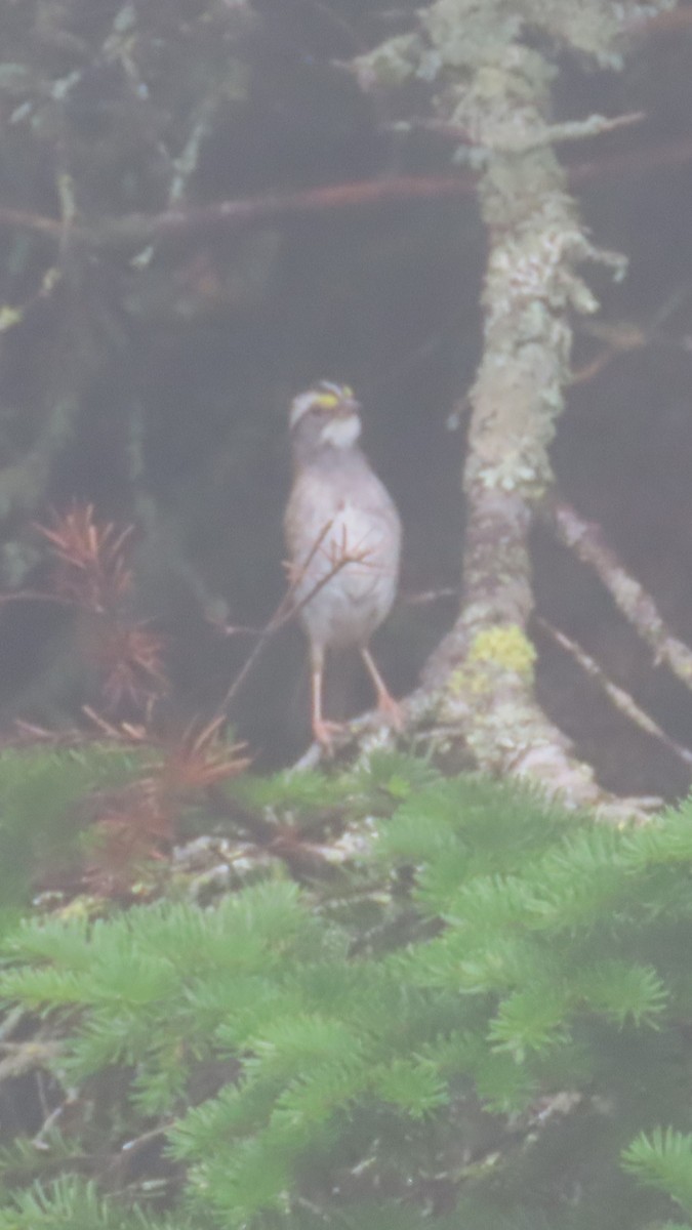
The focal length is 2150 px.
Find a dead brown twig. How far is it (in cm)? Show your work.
Location: (293, 607)
Opposite edges: (216, 718), (344, 535)
Span in the image = sqrt((344 - 216)^2 + (718 - 535)^2) = 223 px
Real span ≈ 8.8 cm
Distance = focal length * real span / span in the image = 2150 * 8.8 / 223 = 84.8 cm
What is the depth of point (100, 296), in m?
1.101
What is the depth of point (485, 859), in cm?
73.0
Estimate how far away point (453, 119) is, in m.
1.105
